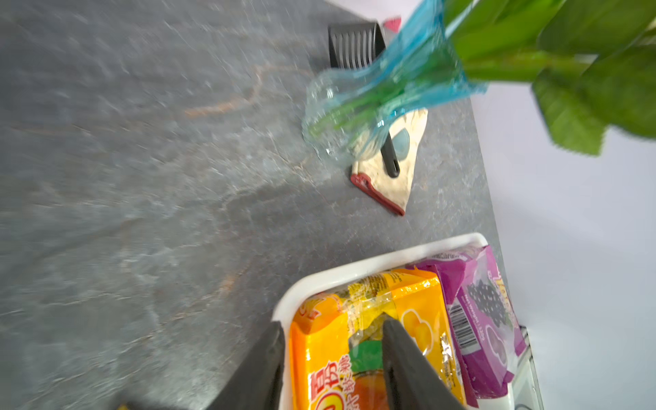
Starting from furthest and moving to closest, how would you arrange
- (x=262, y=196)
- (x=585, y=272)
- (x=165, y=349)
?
(x=585, y=272) > (x=262, y=196) > (x=165, y=349)

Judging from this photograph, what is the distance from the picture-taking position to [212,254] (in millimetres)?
231

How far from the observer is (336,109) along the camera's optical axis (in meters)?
0.253

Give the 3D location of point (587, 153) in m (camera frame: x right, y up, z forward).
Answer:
(0.137, 0.024, 0.122)

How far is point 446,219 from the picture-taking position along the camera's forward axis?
48.8 centimetres

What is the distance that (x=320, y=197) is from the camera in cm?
31.4

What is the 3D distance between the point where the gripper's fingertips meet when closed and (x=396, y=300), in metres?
0.101

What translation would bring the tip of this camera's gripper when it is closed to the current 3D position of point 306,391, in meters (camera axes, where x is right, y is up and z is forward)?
(-0.015, -0.057, 0.044)

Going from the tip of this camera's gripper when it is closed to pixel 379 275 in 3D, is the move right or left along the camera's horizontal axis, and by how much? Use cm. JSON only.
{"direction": "right", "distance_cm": 4.1}

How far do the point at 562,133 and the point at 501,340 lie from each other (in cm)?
21.9

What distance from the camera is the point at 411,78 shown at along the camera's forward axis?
0.636 feet

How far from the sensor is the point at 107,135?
198mm

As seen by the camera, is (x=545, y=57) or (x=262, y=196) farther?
(x=262, y=196)

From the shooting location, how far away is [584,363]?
547 millimetres

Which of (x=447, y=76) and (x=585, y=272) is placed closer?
(x=447, y=76)

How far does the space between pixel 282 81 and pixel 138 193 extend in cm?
20.3

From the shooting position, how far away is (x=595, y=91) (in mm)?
113

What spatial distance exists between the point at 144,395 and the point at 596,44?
36.4cm

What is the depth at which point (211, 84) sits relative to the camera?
0.252m

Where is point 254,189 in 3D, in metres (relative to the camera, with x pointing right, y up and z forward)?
(-0.088, 0.014, 0.264)

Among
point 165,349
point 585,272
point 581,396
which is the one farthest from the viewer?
point 581,396

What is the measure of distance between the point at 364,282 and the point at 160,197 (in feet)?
0.651

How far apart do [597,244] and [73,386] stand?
2.739 feet

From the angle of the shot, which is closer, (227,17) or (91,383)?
(91,383)

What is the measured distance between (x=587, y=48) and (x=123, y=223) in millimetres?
326

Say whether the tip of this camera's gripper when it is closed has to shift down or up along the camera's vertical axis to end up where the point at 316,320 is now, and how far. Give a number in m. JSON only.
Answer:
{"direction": "down", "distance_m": 0.022}

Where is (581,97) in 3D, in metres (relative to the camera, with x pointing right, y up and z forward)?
(0.130, 0.051, 0.119)
